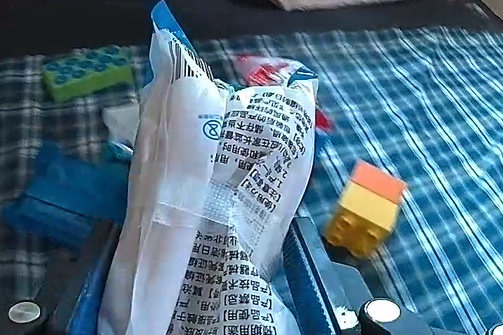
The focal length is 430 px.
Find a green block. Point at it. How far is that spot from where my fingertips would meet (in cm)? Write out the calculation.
Where the fingertips would meet: pixel (206, 230), depth ≈ 13.1 cm
Green block: pixel (87, 73), depth ≈ 29.4 cm
Ahead = object depth - fingertip depth = 29.4 - 13.1 = 16.3 cm
Right of the fingertips ≈ -8.4 cm
Down from the fingertips ≈ -6.6 cm
Distance = √(ahead² + right² + down²) = √(16.3² + (-8.4)² + (-6.6)²) = 19.5 cm
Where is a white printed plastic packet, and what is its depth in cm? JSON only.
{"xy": [226, 185], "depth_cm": 10.3}
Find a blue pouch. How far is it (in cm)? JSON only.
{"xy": [64, 195], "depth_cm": 21.0}
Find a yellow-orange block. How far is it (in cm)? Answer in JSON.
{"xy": [366, 209], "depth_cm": 21.2}
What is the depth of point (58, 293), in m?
0.083
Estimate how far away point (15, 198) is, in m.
0.229
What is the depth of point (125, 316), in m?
0.086
